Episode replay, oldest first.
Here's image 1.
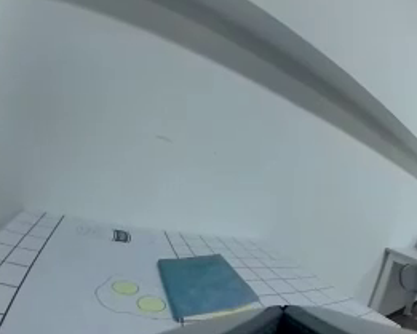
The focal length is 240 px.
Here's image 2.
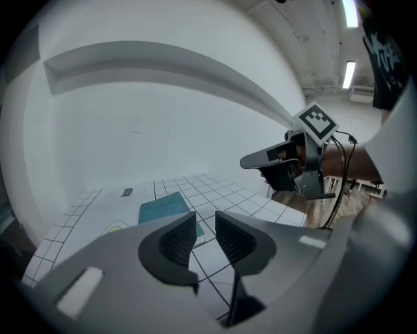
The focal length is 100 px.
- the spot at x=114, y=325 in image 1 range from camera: 30.7cm
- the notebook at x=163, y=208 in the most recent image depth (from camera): 27.9cm
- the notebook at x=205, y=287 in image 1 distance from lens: 43.1cm
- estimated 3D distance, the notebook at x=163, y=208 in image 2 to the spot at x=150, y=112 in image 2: 47.2cm
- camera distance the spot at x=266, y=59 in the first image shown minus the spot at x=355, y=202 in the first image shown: -25.1cm
